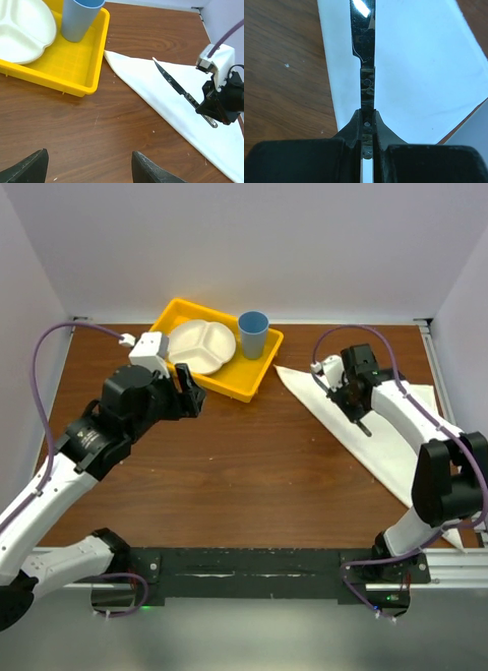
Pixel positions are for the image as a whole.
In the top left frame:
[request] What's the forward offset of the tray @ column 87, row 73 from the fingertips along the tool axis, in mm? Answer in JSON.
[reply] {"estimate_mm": 346}
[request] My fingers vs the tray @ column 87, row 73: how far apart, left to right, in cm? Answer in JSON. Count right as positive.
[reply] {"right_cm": -2}
